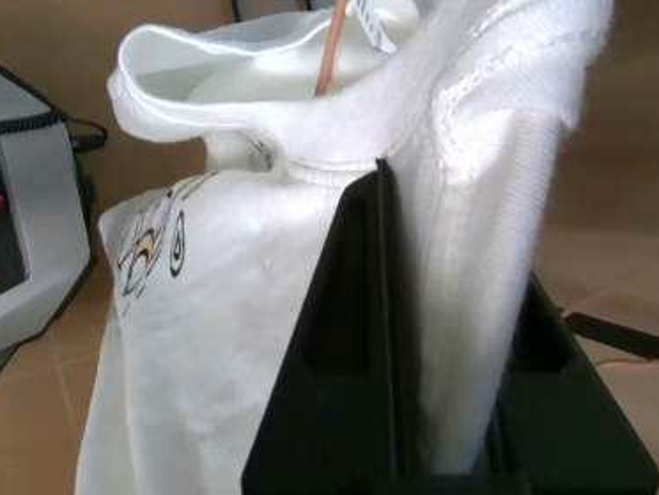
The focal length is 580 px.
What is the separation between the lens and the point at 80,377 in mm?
1192

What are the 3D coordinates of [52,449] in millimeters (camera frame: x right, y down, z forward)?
(-554, 404, 1195)

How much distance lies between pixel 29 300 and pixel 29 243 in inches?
4.02

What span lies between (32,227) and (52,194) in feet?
0.195

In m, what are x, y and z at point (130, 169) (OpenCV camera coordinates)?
(-0.391, -0.155, 1.147)

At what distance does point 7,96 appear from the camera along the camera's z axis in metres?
0.864

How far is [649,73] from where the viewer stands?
656mm

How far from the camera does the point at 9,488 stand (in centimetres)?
118.1

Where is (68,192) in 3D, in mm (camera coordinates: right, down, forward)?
(-406, -87, 912)

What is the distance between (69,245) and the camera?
914 mm

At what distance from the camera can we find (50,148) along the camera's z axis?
894 mm

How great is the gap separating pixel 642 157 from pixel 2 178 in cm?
92.0

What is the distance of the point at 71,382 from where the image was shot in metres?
1.189

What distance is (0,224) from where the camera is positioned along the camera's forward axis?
2.975 ft

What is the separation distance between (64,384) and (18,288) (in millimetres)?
389

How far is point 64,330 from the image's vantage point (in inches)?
46.16
